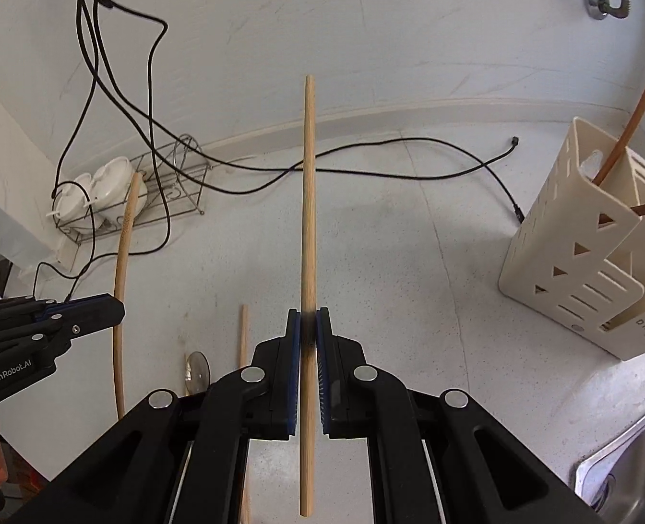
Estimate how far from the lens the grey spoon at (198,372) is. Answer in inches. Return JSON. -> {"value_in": 10.7}
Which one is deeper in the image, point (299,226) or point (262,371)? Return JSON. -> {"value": "point (299,226)"}
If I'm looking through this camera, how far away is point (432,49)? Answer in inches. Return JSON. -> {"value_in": 11.0}
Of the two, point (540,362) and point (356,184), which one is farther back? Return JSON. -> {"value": "point (356,184)"}
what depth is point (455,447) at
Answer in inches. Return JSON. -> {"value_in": 2.1}
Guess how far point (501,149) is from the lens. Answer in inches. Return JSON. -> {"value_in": 13.8}
